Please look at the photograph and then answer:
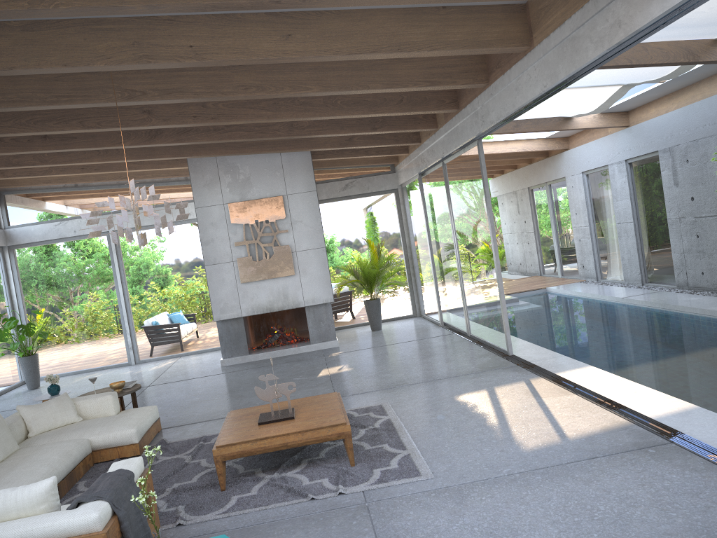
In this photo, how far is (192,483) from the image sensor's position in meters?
4.92

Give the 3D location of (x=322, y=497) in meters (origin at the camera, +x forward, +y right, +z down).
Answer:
(4.25, -0.25, 1.56)

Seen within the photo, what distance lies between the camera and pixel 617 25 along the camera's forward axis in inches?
160

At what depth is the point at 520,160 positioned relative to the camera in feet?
55.0

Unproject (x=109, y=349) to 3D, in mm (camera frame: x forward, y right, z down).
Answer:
(12305, -4933, 1589)

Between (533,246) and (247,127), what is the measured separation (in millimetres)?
10903

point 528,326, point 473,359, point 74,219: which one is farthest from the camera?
point 74,219

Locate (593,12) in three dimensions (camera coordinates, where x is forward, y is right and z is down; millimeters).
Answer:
(4301, 1627, -1777)

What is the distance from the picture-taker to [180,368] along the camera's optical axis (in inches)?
431

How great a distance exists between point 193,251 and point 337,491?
8914mm

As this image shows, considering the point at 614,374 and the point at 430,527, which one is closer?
the point at 430,527

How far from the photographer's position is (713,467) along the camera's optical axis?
3803 millimetres

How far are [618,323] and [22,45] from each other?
8.17 meters

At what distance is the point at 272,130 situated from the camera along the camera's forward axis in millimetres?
8637

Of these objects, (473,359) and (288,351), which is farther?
(288,351)

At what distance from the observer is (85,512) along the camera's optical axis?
10.7ft

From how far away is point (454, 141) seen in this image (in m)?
8.26

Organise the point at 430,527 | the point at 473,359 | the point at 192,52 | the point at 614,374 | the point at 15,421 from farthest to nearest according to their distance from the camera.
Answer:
the point at 473,359 > the point at 614,374 > the point at 15,421 > the point at 192,52 > the point at 430,527

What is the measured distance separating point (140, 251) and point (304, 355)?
4378 mm

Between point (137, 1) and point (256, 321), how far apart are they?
907 centimetres

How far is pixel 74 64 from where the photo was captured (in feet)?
16.4

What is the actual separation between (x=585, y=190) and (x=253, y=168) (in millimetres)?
7682

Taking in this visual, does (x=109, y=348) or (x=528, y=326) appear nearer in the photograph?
(x=528, y=326)
